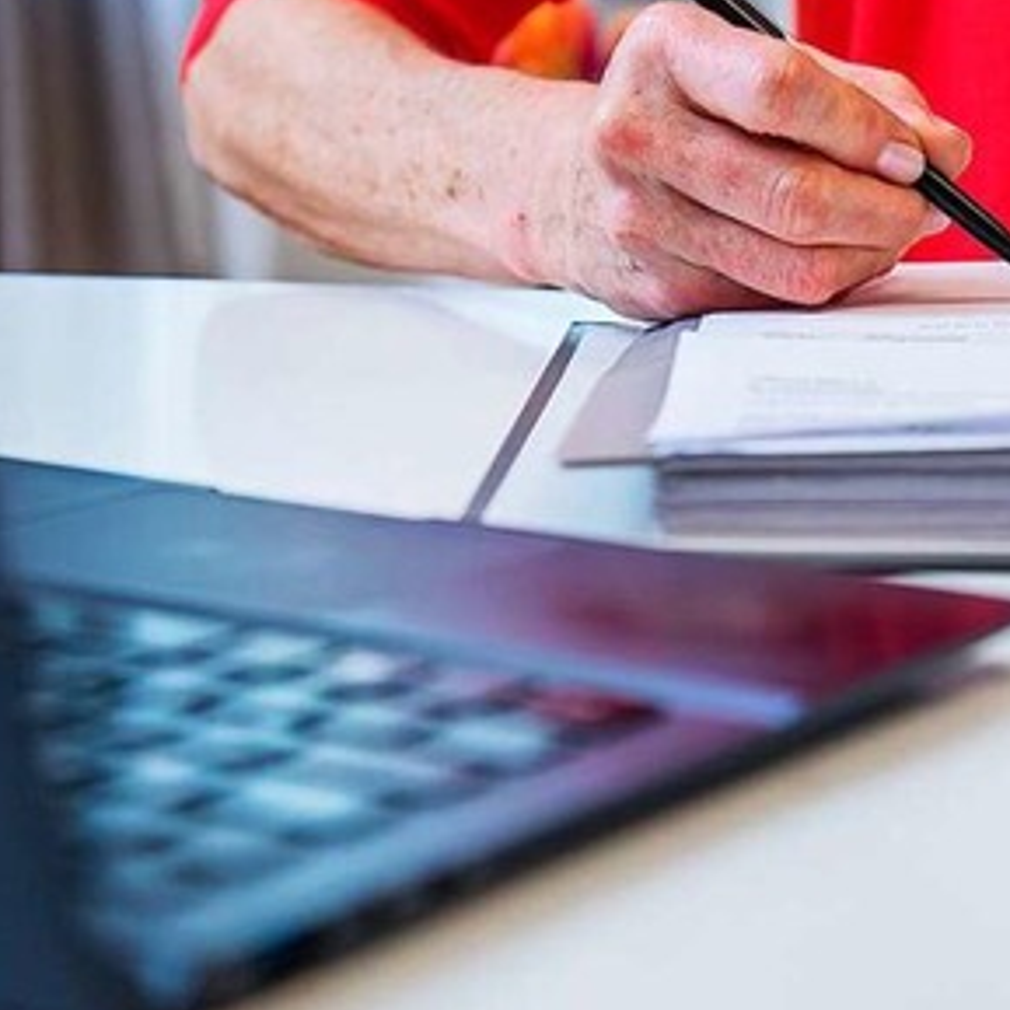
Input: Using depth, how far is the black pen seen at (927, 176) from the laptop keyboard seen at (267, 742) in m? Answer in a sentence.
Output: My estimate is 0.341 meters.
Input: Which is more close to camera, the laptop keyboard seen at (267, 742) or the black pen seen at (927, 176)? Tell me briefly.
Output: The laptop keyboard, it seems.
